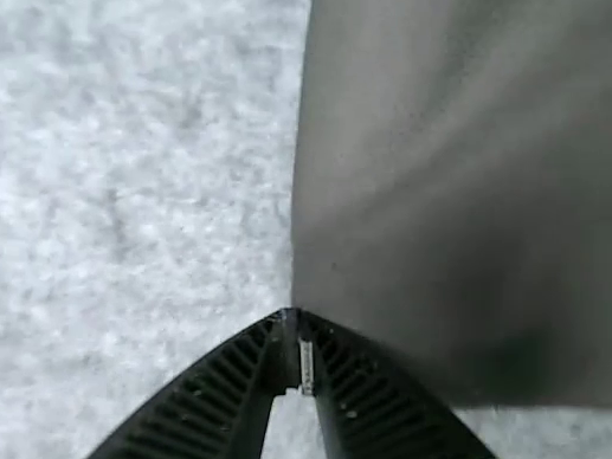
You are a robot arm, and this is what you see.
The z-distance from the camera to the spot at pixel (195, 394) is 0.096 meters.
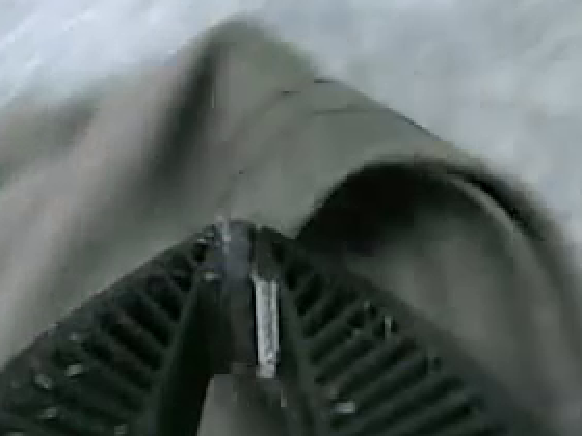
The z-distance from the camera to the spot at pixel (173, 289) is 0.111 meters.
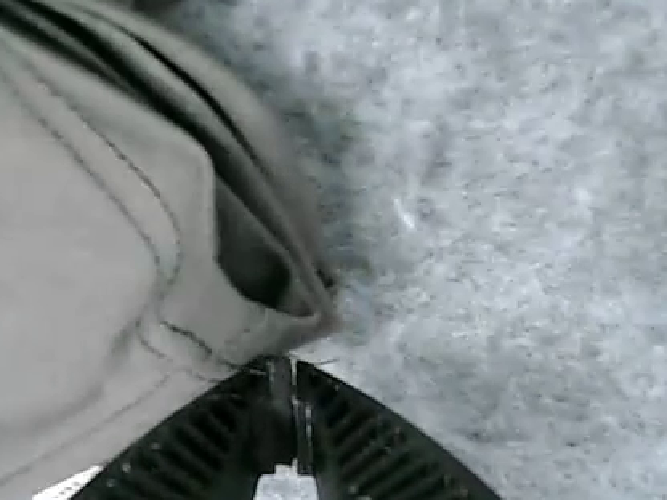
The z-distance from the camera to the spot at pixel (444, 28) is 0.133 meters.
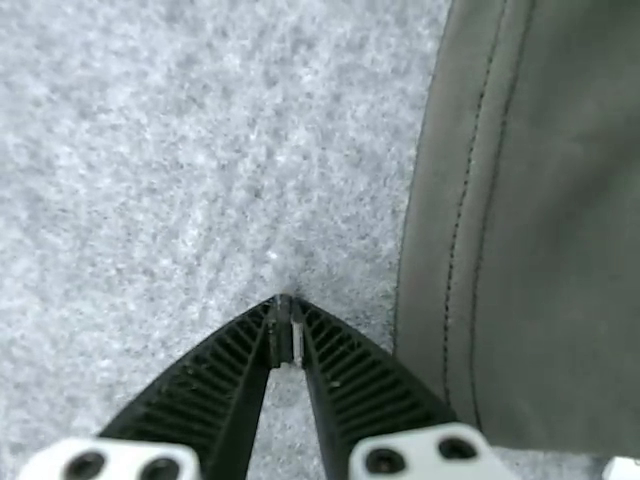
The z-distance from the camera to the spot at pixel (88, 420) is 0.127 meters.
